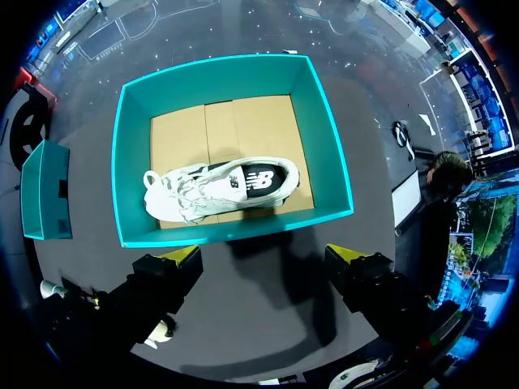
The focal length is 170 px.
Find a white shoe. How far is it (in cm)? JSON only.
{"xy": [220, 185], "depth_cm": 26.2}
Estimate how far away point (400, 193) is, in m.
1.154
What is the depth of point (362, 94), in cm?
43.6
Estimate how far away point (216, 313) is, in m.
0.321
